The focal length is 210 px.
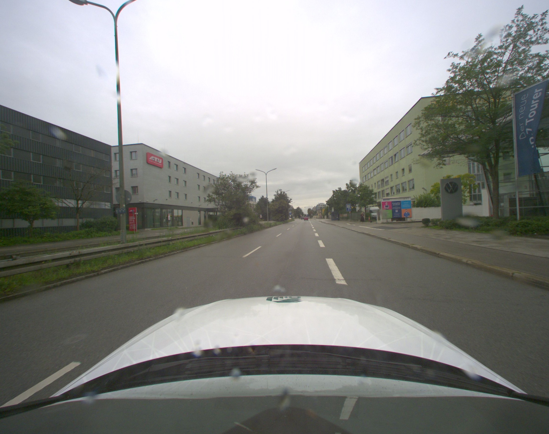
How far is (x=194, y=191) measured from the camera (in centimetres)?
5526

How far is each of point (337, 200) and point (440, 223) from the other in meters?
49.0

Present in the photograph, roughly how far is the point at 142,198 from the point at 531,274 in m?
44.6

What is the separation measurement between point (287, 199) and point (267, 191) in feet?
69.0

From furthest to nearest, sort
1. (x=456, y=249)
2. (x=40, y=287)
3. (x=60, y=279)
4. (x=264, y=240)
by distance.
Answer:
(x=264, y=240), (x=456, y=249), (x=60, y=279), (x=40, y=287)

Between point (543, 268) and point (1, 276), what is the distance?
1231 cm

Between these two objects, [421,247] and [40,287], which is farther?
[421,247]

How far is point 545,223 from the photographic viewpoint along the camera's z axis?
973cm

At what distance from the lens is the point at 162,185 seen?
43472 millimetres

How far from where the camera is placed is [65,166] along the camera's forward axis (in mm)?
22757

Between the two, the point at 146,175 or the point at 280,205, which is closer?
the point at 146,175

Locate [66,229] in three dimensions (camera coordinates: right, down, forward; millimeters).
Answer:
(-23502, 1428, 24714)

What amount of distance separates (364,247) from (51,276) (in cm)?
1088

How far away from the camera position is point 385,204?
27182 mm

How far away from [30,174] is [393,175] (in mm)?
54928

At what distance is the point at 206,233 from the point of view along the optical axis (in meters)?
13.6

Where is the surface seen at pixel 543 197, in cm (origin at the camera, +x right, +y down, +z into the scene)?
(1983, -138, 1494)

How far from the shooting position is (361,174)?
71133 mm

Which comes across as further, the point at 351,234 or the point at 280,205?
the point at 280,205

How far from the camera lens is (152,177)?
40571 mm

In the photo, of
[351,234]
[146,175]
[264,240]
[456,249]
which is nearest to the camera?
[456,249]

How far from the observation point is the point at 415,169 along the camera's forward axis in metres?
35.5

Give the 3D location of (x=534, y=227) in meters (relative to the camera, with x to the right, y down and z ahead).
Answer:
(12.32, 0.49, 9.62)
